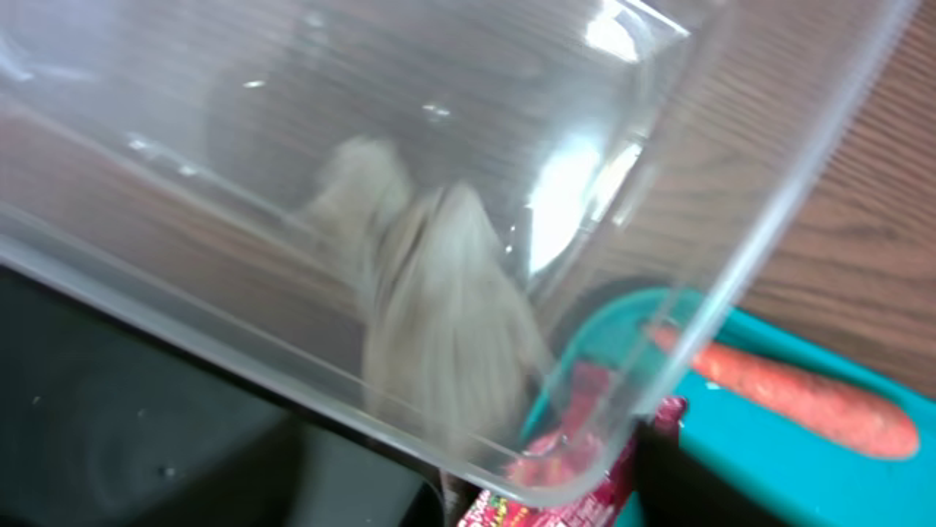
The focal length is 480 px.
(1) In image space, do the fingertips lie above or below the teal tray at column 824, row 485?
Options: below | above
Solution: above
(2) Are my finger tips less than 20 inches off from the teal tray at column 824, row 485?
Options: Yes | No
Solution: Yes
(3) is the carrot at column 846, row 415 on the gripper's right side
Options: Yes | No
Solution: Yes
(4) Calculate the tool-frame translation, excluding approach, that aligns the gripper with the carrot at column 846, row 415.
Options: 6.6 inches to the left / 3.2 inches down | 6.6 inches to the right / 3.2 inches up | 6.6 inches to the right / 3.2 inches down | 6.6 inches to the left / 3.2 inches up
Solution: 6.6 inches to the right / 3.2 inches down
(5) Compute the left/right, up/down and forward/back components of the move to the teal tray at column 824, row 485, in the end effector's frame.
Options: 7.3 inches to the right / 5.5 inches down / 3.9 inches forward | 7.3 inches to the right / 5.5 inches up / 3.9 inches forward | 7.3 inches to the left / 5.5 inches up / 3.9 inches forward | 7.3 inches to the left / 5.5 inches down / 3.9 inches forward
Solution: 7.3 inches to the right / 5.5 inches down / 3.9 inches forward
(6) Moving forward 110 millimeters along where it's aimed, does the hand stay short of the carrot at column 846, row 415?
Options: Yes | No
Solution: No
